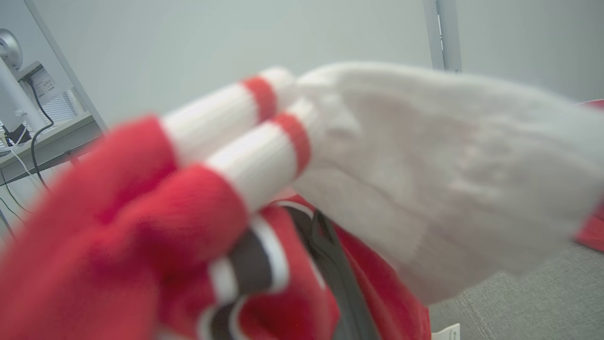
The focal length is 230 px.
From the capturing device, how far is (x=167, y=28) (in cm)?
55.3

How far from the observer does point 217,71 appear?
0.588 m

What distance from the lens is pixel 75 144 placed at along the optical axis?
0.672m

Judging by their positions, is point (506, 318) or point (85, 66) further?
point (85, 66)

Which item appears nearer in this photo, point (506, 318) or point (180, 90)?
point (506, 318)

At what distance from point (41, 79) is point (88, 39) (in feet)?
0.911

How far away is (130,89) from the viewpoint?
0.611 metres

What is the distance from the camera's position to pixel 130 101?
0.624 meters

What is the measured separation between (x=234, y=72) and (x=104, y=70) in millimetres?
349

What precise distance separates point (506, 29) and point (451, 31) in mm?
126

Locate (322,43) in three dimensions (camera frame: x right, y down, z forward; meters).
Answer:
(0.057, -0.307, 0.556)

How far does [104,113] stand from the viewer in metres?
0.636

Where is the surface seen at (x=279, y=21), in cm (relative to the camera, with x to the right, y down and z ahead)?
(-4.7, -35.0, 54.0)

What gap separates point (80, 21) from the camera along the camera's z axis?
0.550 m

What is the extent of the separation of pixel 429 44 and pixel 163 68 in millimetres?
672

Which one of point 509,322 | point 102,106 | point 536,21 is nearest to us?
point 509,322

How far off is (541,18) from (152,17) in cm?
91.8

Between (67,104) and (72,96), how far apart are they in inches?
1.24

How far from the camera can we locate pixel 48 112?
70.4 cm

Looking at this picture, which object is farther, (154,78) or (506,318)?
(154,78)

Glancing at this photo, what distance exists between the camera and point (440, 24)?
52.5 cm

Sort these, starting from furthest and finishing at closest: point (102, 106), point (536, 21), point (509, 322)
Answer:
point (102, 106)
point (536, 21)
point (509, 322)

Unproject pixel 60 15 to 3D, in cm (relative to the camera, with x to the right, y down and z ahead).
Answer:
(-60.4, -39.1, 54.5)
